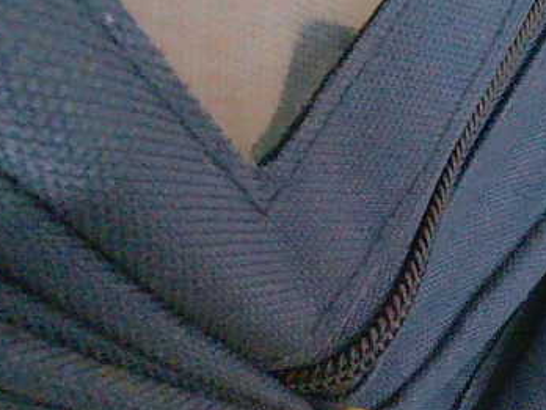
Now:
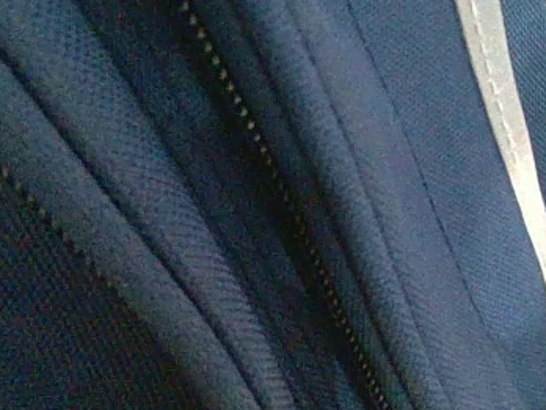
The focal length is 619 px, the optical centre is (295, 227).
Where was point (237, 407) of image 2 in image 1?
moved
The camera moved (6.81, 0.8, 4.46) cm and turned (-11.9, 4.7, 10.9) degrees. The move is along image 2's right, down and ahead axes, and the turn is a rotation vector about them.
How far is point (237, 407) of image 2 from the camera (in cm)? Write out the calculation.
Same point in image 1: it moved, so can't triangulate
Depth by eye ≈ 6.5 cm
